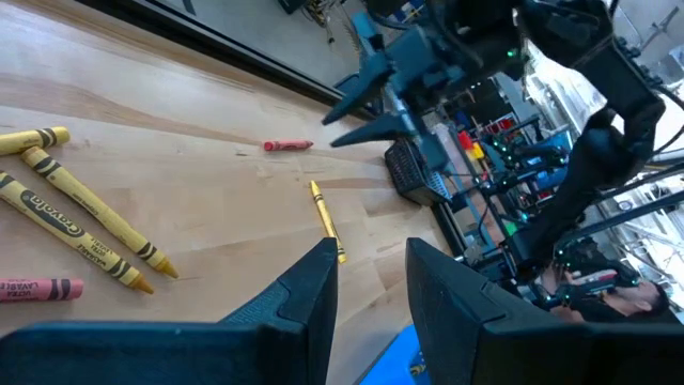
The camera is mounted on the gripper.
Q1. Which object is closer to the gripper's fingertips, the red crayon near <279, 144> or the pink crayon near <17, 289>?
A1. The pink crayon.

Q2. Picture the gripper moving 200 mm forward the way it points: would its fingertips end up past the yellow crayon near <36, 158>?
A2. Yes.

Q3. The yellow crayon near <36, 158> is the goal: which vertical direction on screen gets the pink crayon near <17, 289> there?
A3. Up.

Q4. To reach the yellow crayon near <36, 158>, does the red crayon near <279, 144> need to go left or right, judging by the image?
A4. Left.

